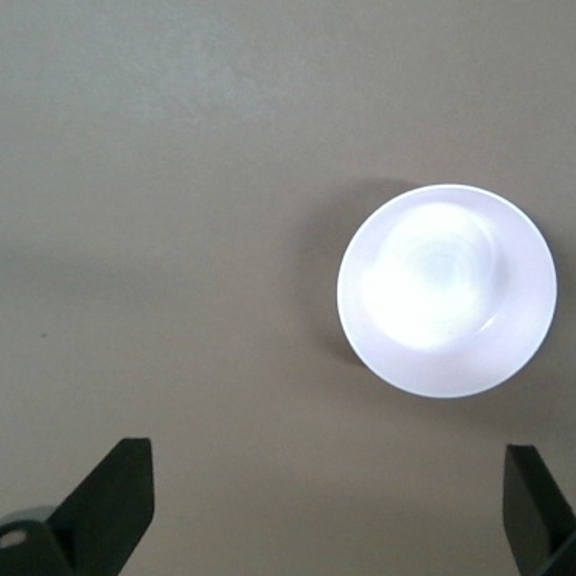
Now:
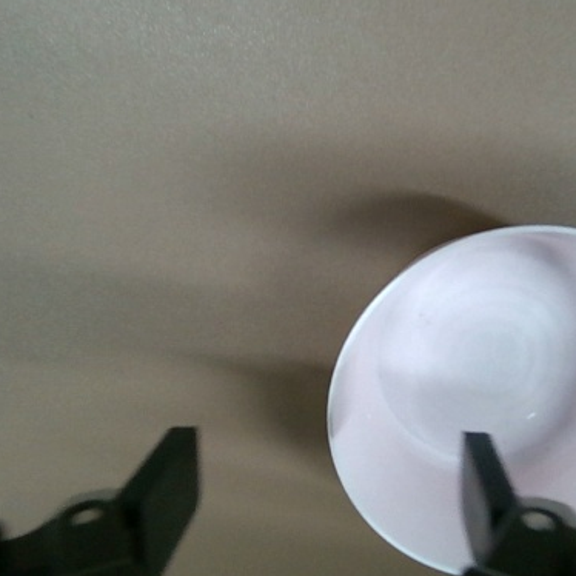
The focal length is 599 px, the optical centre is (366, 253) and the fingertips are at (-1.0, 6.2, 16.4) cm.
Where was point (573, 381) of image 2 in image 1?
[489, 288]
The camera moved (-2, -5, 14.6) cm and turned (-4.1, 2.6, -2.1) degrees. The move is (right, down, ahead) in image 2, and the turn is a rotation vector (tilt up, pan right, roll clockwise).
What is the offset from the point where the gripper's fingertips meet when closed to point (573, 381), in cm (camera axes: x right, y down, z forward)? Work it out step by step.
Same point in image 1: (489, 288)
Lens distortion: small
With the camera's turn undone = (489, 288) rotated by (4.1, -2.6, 2.1) degrees = (460, 249)
Parallax in y = 249 - 381 = -132 px
Pixels from centre = 249 - 253 = -4 px
Depth = (focal length × move down - pixels from centre × move ahead) / parallax = (599 × (-5) - (-4) × 14.6) / (-132) = (-2995 - (-58.4)) / (-132) = -2936.6 / (-132) = 22.2 cm
Right of the camera = (x - centre x) × depth / focal length = (573 - 366) × 22.2 / 599 = 7.7 cm
Down from the camera = (y - centre y) × depth / focal length = (381 - 253) × 22.2 / 599 = 4.7 cm
Offset = (right, down, depth) - fingertips = (7.7, 4.7, 22.2) - (-1.0, 6.2, 16.4) = (8.7, -1.5, 5.8) cm
If I closed now, would that point be between the fingertips? no
